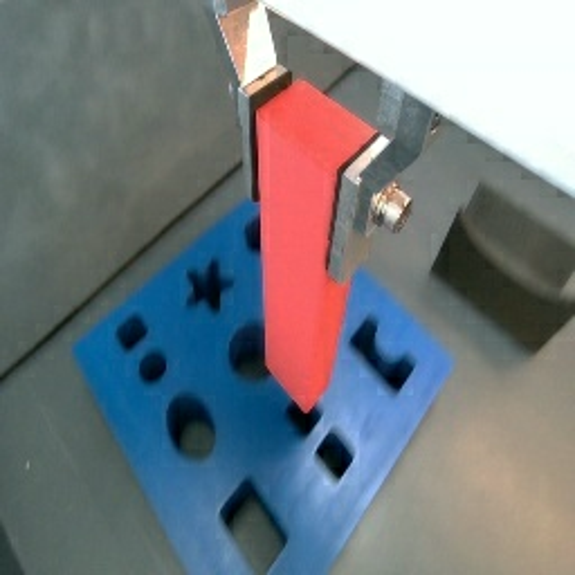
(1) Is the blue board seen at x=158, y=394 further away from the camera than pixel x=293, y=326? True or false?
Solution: True
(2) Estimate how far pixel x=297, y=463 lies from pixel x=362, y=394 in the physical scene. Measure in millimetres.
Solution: 68 mm
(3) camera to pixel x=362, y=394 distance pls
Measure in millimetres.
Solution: 284 mm
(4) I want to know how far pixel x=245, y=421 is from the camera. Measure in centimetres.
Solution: 27 cm
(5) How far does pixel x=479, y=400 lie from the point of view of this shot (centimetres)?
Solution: 33 cm
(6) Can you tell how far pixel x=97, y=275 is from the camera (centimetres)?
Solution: 37 cm
